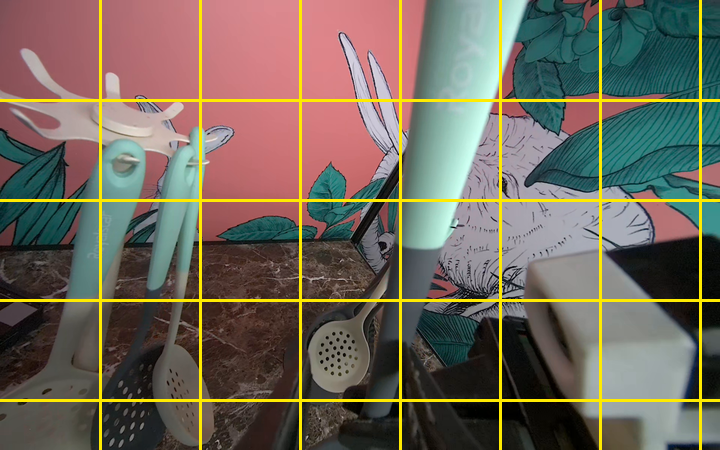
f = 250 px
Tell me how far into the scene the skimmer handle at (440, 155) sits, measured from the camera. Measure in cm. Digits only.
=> 5.7
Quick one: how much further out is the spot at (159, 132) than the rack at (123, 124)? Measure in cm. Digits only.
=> 2.1
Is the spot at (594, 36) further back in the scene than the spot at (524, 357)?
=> Yes
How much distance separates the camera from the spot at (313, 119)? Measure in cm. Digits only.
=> 65.3
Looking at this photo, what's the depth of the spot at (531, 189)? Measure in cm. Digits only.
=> 68.3
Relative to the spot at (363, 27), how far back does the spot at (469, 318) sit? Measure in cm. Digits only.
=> 19.5
